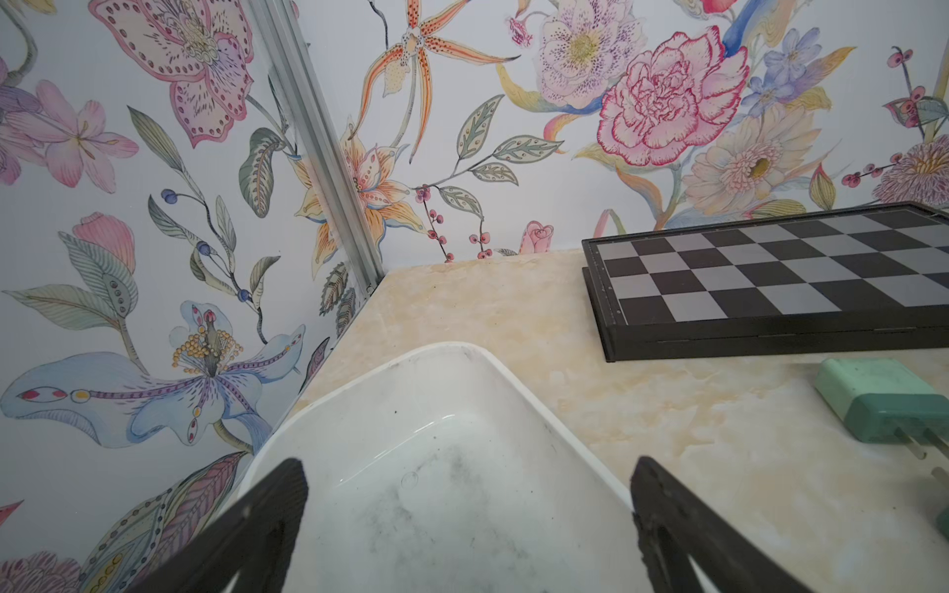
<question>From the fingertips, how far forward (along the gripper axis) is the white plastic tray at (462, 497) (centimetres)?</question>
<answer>Roughly 7.5 cm ahead of the tips.</answer>
